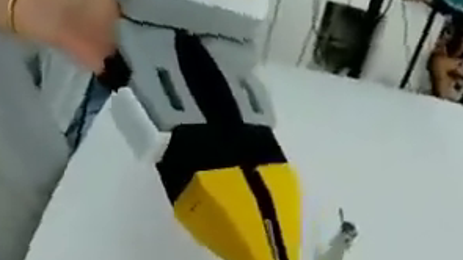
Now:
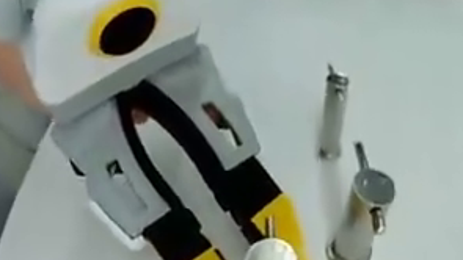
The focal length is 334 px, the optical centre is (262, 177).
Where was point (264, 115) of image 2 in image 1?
hidden
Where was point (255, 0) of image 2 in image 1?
hidden
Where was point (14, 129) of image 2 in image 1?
[13, 189]
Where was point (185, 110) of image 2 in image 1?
moved
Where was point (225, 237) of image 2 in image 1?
out of view
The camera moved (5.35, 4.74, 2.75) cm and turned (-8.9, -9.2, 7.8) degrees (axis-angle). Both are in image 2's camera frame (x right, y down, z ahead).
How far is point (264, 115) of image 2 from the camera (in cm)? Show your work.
Same point in image 1: hidden, so can't triangulate
Depth: about 25.9 cm
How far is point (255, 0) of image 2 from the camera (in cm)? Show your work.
Same point in image 1: hidden, so can't triangulate
Depth: about 41.0 cm
